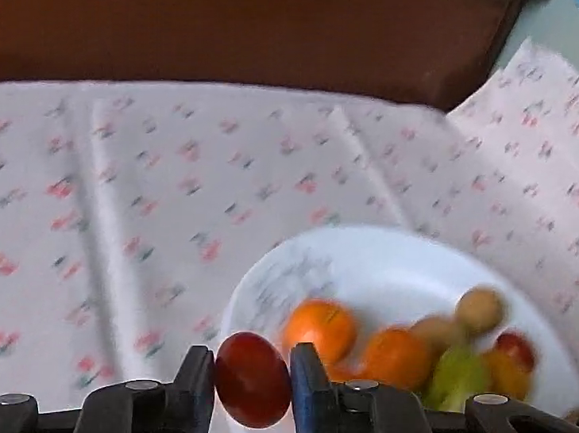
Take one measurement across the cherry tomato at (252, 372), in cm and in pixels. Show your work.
True span ≈ 2.4 cm
Edges: (252, 333), (252, 427)
Span in the image = 427 - 333 = 94 px
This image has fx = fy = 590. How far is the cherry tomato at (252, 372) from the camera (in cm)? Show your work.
Depth = focal length × true span / span in the image = 590 × 2.4 / 94 = 15.1 cm
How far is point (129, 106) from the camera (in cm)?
37.8
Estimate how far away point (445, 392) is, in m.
0.232
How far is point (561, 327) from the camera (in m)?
0.341
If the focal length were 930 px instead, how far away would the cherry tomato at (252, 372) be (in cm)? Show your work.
Depth = focal length × true span / span in the image = 930 × 2.4 / 94 = 23.7 cm
